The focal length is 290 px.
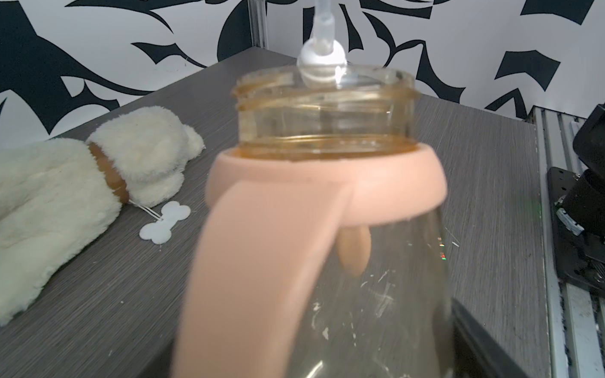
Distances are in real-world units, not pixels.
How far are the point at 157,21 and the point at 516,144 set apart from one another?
29.32 inches

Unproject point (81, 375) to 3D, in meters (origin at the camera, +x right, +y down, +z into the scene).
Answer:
(-0.177, 0.138, 0.268)

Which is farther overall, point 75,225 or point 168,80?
point 168,80

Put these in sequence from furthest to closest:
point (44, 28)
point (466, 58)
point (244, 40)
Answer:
1. point (244, 40)
2. point (466, 58)
3. point (44, 28)

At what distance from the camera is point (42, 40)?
0.47 meters

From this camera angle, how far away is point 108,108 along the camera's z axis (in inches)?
22.94

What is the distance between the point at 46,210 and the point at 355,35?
2.198 feet

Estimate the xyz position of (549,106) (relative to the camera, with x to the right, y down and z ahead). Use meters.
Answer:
(0.519, -0.161, 0.547)

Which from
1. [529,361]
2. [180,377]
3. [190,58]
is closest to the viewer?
[180,377]

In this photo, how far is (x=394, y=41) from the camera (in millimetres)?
647

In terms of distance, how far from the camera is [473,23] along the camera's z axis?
53.7 cm

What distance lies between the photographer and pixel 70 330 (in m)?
0.29

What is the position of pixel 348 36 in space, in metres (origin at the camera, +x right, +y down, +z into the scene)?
(0.121, -0.374, 0.704)

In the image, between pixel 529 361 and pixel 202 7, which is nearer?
pixel 529 361

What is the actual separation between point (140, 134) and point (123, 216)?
109 millimetres

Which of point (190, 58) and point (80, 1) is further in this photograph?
point (190, 58)

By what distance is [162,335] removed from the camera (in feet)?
0.94

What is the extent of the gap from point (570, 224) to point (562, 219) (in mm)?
11

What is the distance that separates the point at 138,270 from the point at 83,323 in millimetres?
55

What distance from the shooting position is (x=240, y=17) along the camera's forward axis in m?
0.78

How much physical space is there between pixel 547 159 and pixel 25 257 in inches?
26.89

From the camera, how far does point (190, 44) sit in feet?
2.23

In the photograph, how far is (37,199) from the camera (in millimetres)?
287
